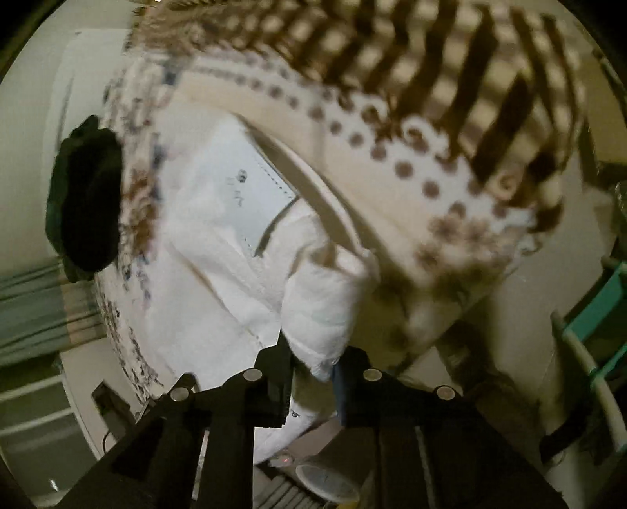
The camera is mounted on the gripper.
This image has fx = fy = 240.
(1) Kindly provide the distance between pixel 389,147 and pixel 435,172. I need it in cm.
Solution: About 2.7 cm.
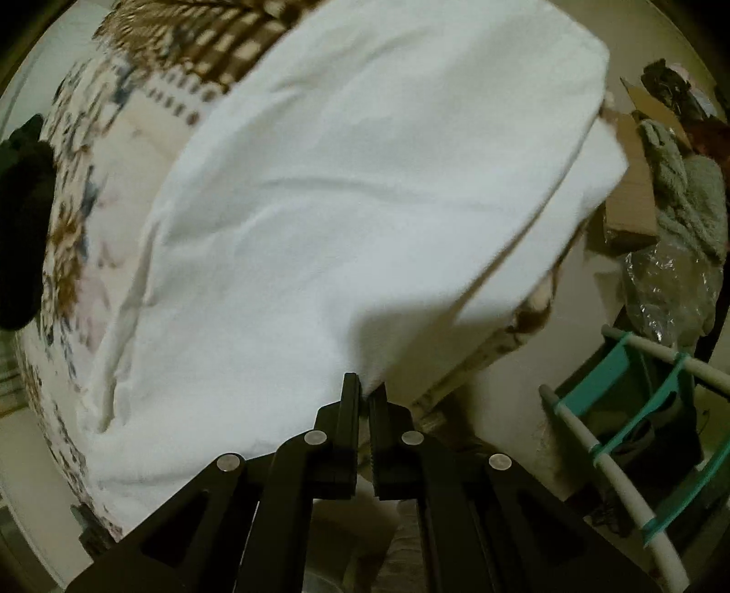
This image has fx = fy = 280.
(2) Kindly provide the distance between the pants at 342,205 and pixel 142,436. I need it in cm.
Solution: About 27.0 cm.
